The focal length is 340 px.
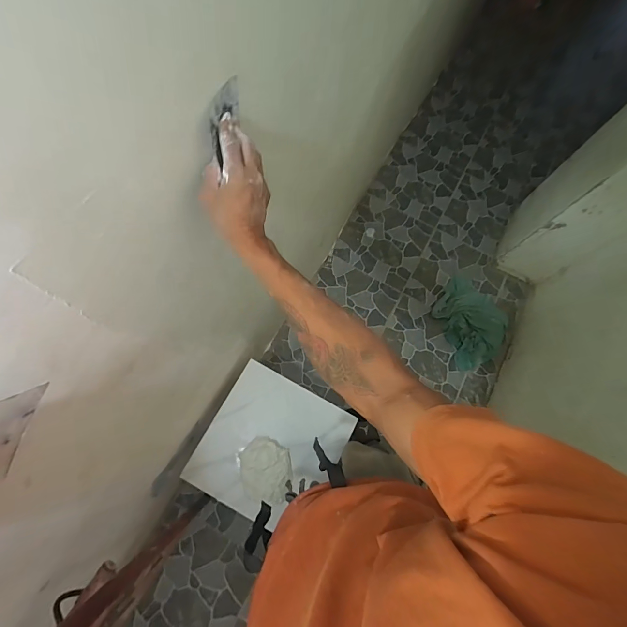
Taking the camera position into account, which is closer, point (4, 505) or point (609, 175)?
point (4, 505)

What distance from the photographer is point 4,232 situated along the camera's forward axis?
256 mm

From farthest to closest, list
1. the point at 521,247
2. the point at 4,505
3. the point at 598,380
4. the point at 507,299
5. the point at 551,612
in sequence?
the point at 507,299, the point at 521,247, the point at 598,380, the point at 4,505, the point at 551,612

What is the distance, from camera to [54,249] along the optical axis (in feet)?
0.979

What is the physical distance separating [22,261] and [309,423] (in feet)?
2.809

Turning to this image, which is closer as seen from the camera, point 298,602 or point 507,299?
point 298,602

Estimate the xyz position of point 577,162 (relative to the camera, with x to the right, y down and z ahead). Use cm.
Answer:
(84.5, -48.2, 109.7)

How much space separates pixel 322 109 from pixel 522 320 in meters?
1.208

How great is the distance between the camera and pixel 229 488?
967 mm

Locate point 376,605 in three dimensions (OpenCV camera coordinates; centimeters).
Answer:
(4.4, 20.4, 24.0)

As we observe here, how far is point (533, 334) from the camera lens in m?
1.341

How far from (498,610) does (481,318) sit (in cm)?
137.5

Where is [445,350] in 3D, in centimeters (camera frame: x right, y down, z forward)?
(54.9, 15.6, 142.8)

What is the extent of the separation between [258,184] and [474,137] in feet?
5.358

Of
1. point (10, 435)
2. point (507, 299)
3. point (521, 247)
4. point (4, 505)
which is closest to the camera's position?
point (10, 435)

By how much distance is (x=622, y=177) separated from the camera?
87.1 centimetres

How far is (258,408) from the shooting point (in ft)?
3.389

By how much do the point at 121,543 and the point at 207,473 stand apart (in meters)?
0.262

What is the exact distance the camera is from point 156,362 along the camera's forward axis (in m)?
0.586

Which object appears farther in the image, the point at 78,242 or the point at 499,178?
the point at 499,178

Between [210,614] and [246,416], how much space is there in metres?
0.683

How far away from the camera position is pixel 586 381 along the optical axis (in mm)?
959

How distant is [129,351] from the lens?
0.484 metres
